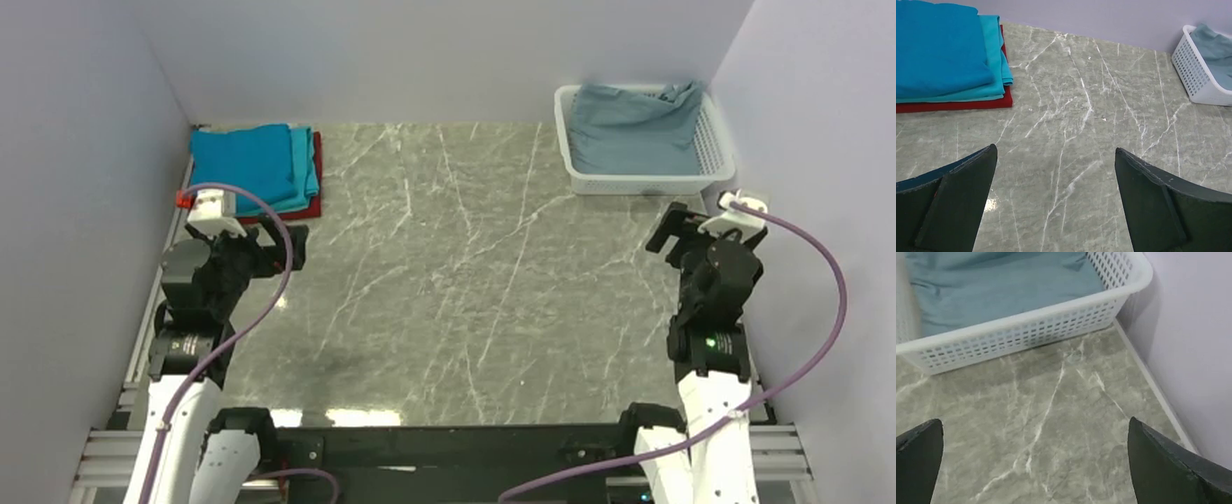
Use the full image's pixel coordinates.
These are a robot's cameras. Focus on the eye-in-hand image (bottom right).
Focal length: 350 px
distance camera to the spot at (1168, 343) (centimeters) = 46
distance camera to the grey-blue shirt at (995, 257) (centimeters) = 55
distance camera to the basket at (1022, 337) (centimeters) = 44
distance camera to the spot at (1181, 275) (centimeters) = 39
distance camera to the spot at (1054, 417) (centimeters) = 44
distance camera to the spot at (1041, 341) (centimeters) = 48
